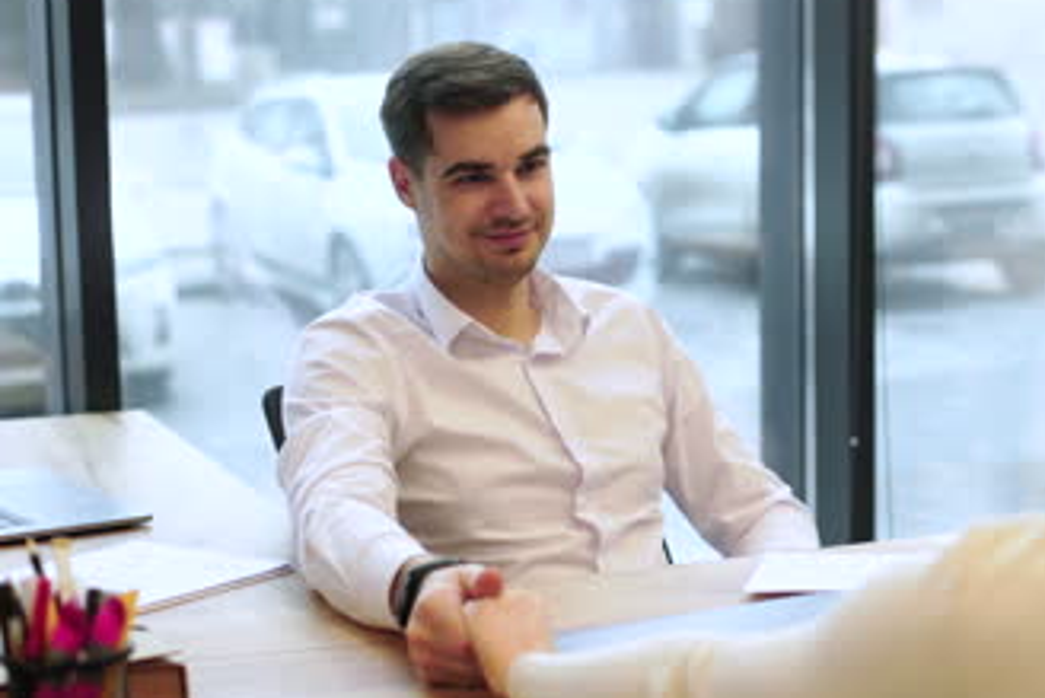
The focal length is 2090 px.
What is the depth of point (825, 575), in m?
2.24
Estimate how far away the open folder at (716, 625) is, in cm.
205.1
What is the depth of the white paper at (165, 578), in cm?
232.8
